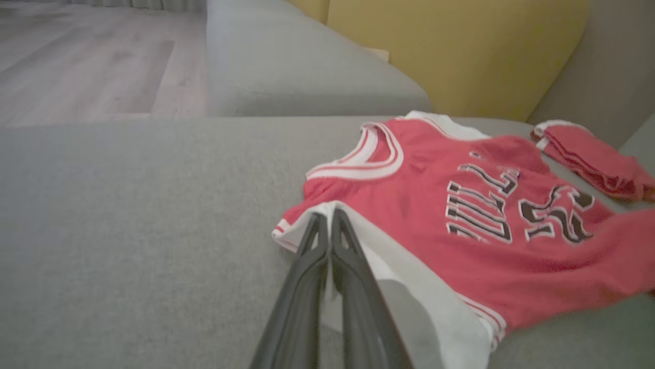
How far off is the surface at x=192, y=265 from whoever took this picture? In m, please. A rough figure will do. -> I'd say 0.16 metres.
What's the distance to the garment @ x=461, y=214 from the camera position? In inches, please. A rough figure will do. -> About 9 inches from the camera.
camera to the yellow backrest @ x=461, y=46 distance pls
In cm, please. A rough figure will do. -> Approximately 64 centimetres.
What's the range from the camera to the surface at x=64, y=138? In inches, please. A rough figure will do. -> Maybe 10 inches.
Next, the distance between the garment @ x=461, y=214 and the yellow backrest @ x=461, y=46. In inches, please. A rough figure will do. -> Around 25 inches, point to point.
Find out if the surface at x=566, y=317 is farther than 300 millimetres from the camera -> no
